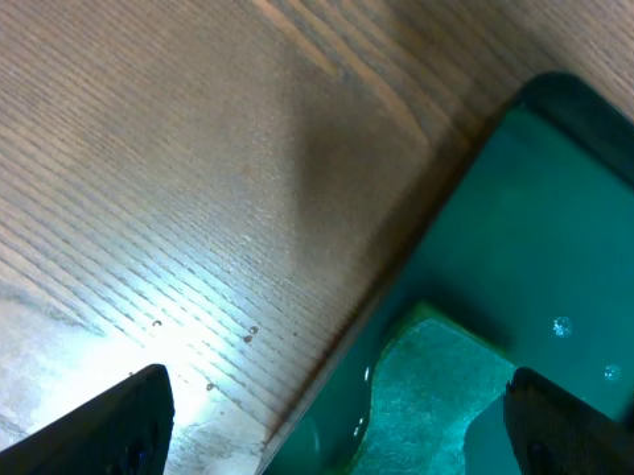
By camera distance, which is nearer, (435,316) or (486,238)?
(435,316)

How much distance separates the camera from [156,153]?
22.5 cm

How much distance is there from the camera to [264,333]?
235 millimetres

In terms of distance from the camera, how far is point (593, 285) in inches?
9.67

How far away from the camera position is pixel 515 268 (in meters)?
0.242

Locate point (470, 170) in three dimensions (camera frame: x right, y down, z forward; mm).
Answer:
(86, -37, 234)

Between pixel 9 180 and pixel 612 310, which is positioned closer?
pixel 9 180

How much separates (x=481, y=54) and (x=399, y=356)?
0.172 metres

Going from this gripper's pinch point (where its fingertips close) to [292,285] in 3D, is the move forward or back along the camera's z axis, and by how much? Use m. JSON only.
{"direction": "forward", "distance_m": 0.140}

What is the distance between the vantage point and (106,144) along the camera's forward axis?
22.3 cm

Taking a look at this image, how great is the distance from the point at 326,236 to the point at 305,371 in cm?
7.6

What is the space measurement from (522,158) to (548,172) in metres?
0.018

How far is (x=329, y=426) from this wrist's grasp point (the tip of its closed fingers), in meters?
0.158

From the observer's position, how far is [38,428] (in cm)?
22.9

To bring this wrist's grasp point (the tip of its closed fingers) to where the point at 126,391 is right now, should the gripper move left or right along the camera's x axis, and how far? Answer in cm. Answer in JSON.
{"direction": "left", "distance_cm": 3.9}

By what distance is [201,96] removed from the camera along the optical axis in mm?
225

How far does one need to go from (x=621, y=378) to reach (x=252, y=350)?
0.222 m

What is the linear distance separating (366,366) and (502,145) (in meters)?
0.145

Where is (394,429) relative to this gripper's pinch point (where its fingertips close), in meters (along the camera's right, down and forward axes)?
(0.036, 0.064, 0.122)

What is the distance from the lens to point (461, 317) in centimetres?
24.1

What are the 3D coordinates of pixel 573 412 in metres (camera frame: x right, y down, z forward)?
(0.043, 0.030, 0.069)

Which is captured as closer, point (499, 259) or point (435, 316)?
point (435, 316)

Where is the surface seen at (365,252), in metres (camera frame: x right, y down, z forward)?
(0.027, 0.008, 0.236)

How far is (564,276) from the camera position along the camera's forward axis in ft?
0.801

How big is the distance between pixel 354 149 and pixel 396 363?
0.375ft
